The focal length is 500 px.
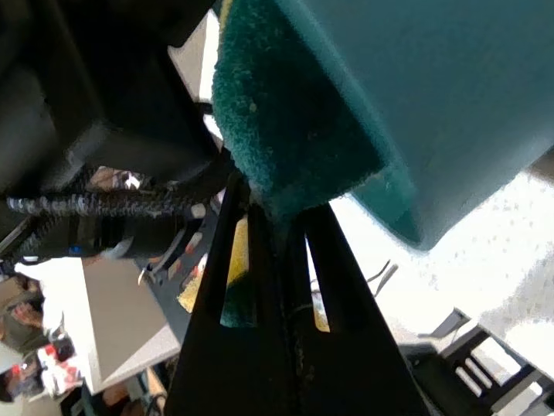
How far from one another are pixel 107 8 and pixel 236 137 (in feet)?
0.276

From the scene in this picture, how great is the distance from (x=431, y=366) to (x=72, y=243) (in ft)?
2.083

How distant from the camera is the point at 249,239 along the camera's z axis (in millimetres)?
104

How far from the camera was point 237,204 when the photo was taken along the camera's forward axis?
10.8cm

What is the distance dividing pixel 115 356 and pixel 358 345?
5.766 feet

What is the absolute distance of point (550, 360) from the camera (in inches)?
10.68

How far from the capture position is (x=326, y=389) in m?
0.081

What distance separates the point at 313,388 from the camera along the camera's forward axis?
8.0 centimetres

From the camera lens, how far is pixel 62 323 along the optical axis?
1671 mm

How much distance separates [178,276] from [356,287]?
53.6cm

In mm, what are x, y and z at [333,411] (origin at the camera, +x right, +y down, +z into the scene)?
(8, 31, 78)

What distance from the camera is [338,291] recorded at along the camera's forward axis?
9.7 centimetres

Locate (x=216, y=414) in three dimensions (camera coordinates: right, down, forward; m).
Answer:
(-0.009, 0.031, 0.074)

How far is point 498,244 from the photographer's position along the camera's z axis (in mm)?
274

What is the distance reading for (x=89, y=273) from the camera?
59.01 inches

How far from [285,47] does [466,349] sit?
957 mm

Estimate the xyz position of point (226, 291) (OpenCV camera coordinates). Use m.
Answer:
(-0.010, 0.016, 0.097)

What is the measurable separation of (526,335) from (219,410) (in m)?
0.249
